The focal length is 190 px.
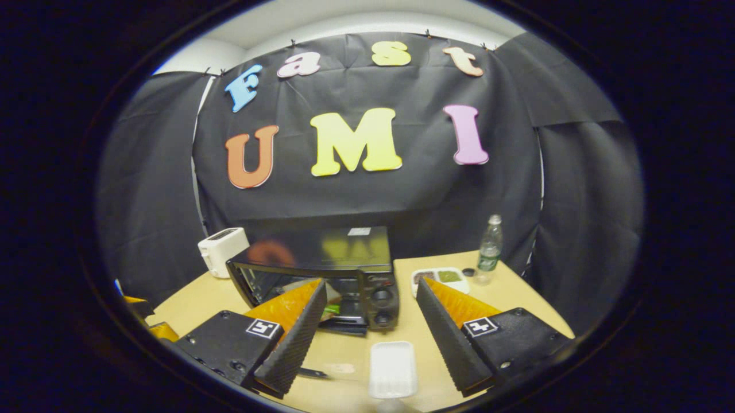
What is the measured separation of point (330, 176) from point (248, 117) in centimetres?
55.3

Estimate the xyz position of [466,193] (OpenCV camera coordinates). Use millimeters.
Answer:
(383, -76, 656)

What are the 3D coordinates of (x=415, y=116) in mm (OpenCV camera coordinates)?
(182, -413, 624)

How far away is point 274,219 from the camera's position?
0.69 m

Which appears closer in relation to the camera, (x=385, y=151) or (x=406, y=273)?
(x=406, y=273)

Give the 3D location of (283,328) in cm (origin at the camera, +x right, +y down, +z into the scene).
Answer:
(-4.6, 7.2, 7.2)

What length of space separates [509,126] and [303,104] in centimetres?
93.0

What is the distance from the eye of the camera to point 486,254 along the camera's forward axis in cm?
41.0

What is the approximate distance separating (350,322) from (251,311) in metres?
0.30

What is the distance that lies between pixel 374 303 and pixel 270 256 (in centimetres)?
22.1

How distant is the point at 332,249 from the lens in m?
0.35

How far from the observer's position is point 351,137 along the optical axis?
2.159 feet

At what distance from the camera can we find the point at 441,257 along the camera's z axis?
62.6 centimetres

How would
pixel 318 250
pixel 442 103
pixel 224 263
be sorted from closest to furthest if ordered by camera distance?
pixel 318 250 → pixel 224 263 → pixel 442 103

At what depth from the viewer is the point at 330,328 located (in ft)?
1.01

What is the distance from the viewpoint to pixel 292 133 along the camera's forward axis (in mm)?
662

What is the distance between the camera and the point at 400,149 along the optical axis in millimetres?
651

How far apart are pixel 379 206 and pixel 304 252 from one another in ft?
1.29

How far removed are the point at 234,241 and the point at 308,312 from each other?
662mm

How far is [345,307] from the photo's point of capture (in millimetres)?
352

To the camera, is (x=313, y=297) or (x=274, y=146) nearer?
(x=313, y=297)

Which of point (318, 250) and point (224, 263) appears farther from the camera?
point (224, 263)

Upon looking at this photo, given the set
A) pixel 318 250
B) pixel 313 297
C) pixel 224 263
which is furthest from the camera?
pixel 224 263
